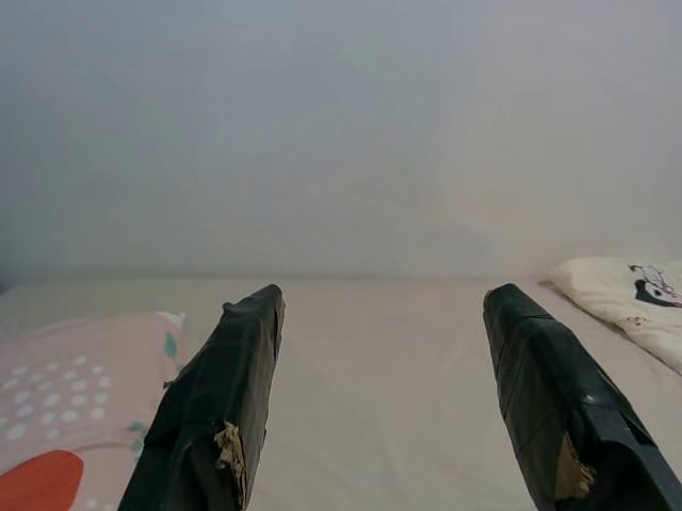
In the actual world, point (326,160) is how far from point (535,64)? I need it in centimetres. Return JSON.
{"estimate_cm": 48.2}
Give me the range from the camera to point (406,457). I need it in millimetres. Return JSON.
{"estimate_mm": 595}
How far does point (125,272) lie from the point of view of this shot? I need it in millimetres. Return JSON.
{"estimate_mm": 901}
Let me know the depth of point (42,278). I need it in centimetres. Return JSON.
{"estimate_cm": 87.1}
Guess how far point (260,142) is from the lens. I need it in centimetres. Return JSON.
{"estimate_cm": 86.1}
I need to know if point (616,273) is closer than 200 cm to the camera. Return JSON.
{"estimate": true}
